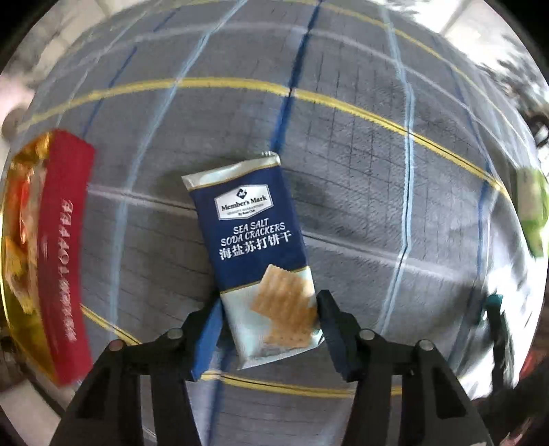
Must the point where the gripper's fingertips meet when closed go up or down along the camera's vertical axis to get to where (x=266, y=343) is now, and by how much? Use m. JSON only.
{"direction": "down", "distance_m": 0.024}

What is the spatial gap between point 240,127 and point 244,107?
21mm

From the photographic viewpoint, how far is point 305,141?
149mm

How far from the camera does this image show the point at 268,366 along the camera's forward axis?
5.57 inches

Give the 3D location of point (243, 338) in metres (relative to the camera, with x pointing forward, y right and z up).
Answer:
(0.106, -0.015, -0.056)

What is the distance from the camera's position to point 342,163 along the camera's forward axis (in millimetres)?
148

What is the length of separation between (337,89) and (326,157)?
7.4 cm

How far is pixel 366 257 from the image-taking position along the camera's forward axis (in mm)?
145

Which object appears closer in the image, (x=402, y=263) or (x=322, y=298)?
(x=322, y=298)

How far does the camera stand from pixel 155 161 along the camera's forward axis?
15.0cm

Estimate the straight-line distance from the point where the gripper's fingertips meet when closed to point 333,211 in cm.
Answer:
7.2

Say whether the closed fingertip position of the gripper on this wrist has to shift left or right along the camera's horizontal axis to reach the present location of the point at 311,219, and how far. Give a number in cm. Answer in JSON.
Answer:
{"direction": "right", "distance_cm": 2.9}

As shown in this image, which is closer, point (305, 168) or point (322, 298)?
point (322, 298)

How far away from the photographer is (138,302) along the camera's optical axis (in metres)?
0.146

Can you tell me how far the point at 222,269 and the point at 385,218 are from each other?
12.5 cm

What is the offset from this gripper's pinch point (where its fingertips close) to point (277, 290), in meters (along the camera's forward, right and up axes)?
(-0.021, 0.004, 0.006)

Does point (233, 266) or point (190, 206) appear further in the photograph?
point (190, 206)

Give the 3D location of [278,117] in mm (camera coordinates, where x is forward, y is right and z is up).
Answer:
(150, 7, 96)

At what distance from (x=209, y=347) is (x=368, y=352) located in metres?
0.066

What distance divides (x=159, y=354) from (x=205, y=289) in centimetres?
8.5

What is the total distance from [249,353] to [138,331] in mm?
113

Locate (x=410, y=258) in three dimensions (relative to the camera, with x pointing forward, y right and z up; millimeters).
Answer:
(144, 114, -18)

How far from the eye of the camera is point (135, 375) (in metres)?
0.052

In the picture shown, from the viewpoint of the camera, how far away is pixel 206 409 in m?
0.139

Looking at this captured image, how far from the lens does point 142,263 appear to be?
14.7 centimetres
